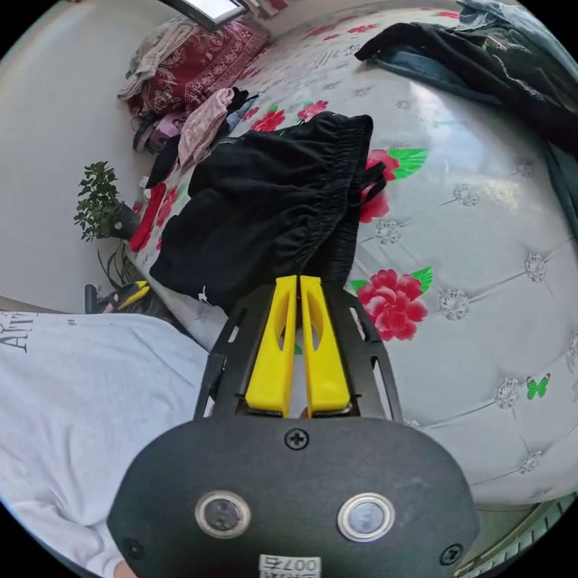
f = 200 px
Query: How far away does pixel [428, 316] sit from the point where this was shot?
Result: around 18.7cm
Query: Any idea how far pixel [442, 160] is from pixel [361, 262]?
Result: around 19.4cm
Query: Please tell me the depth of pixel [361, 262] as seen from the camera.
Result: around 24.2cm
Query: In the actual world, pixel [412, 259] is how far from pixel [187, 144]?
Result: around 91.4cm
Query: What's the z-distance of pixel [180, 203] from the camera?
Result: around 65.3cm
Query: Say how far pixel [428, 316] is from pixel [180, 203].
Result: around 80.6cm
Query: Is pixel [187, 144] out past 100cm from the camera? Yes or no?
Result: no
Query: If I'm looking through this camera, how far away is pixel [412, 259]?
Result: around 20.8cm
